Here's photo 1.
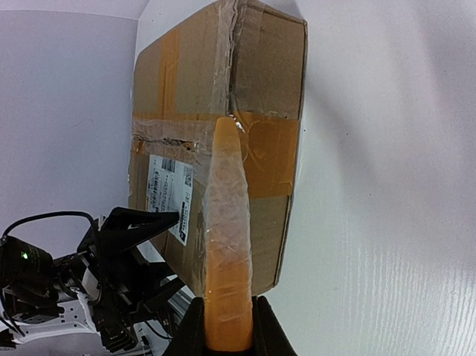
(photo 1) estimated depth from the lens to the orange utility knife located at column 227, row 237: 8.6cm.
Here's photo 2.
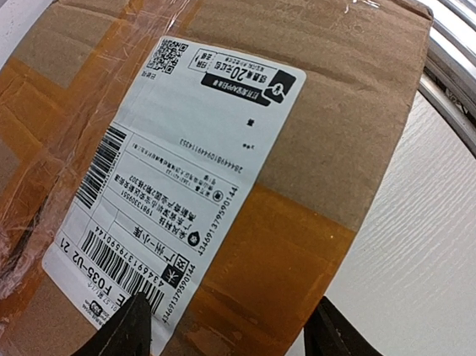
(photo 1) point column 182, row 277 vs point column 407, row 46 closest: Point column 407, row 46.
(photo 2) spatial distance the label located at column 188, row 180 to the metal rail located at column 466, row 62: 19.1cm.
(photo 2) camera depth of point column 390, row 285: 13.5cm.
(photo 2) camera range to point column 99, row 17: 14.1cm.
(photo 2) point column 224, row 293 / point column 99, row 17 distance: 16.4cm.
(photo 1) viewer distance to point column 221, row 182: 9.7cm.
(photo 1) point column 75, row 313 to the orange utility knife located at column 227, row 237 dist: 49.6cm.
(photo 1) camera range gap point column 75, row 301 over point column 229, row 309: 32.5cm.
